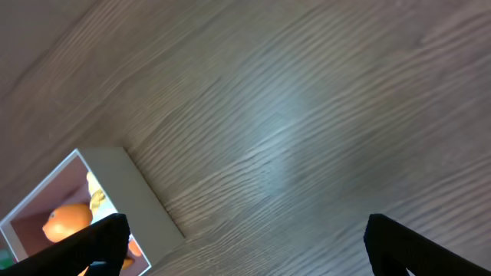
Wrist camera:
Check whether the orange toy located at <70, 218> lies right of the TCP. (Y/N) N.
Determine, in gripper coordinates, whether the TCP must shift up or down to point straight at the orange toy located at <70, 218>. Down.
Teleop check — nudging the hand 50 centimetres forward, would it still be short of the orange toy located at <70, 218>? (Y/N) N.
